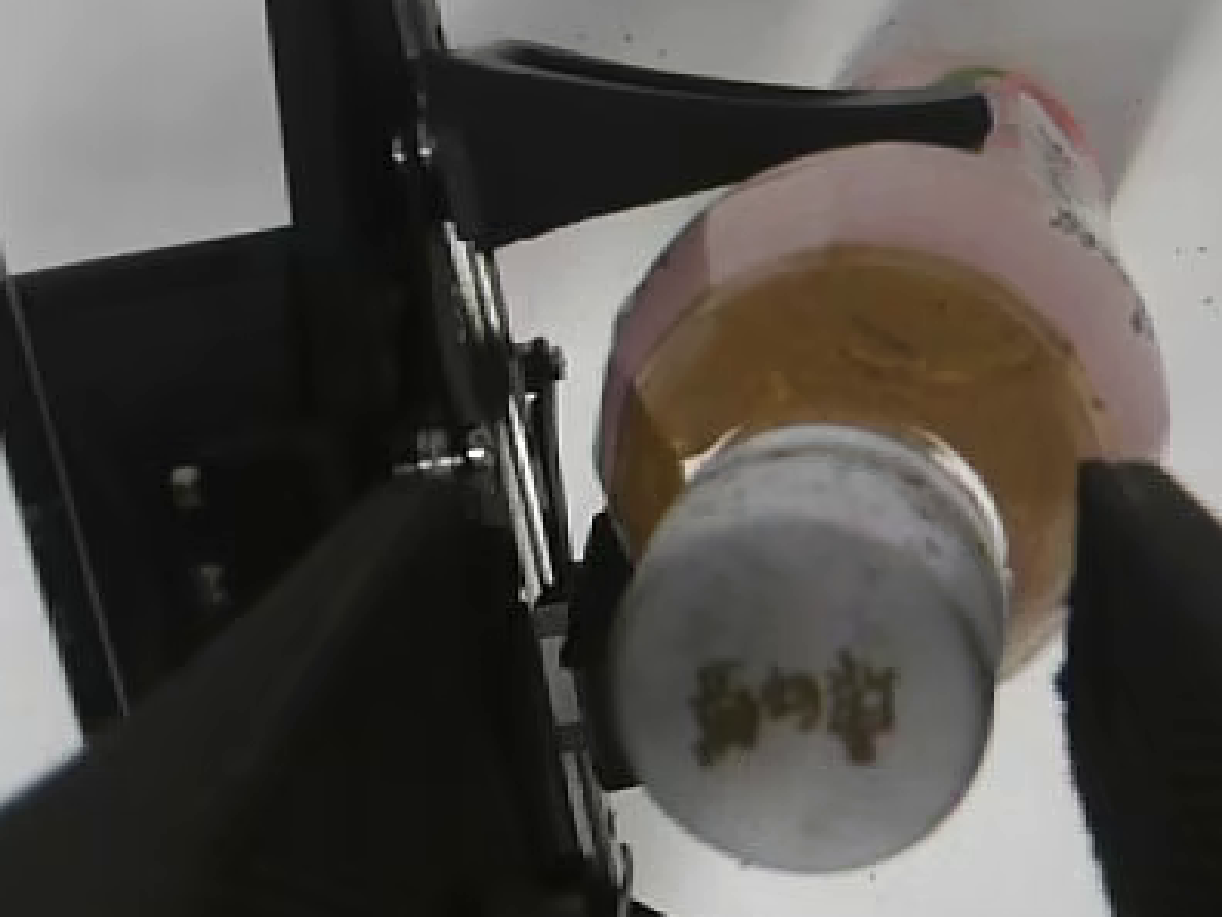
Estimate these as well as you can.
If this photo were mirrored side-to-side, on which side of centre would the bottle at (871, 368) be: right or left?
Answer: Left.
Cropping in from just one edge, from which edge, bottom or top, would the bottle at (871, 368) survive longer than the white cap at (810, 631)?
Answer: Bottom.
